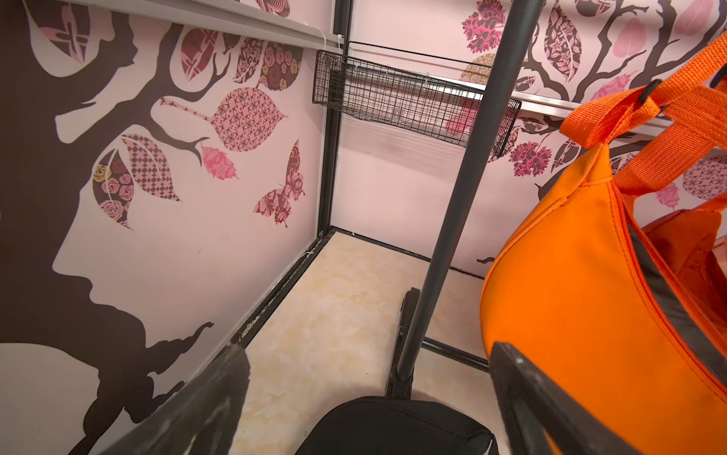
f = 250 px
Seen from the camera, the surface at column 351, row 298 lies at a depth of 54.7 cm.
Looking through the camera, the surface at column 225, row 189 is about 37.9 cm away.
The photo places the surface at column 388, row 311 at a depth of 53.5 cm.
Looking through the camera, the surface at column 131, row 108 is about 23.9 cm away.
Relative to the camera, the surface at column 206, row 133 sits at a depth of 32.1 cm.
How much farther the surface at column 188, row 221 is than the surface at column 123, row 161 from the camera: 8.7 cm.
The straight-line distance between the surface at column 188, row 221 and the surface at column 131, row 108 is 13.7 cm.
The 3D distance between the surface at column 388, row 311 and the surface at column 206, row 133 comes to 43.4 cm.
